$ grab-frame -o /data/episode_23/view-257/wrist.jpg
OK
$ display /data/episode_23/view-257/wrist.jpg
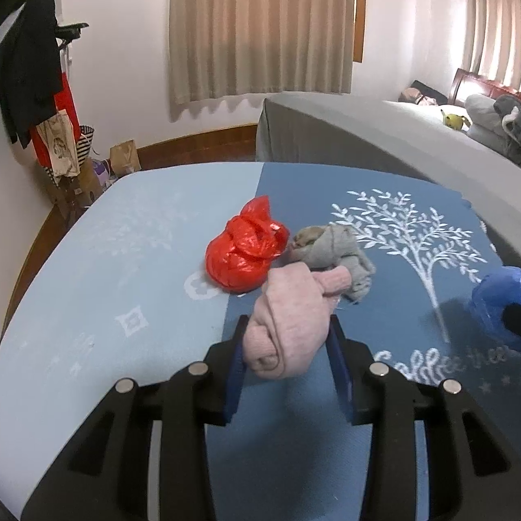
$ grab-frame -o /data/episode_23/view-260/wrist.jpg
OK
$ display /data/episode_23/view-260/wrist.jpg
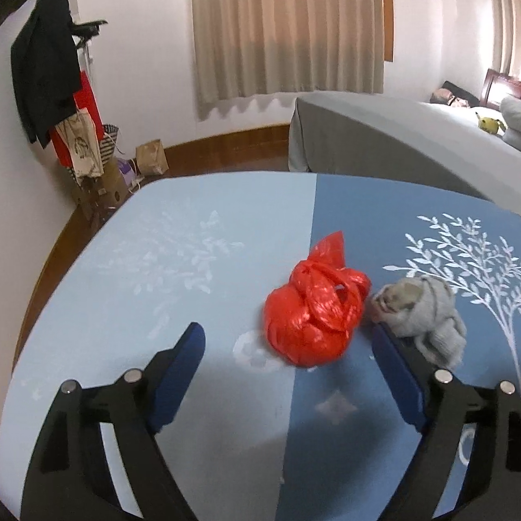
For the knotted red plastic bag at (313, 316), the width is 3 inches.
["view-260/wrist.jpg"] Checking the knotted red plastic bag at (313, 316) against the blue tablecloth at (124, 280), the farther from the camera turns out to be the blue tablecloth.
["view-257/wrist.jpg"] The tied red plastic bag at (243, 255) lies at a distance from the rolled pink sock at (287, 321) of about 4 inches.
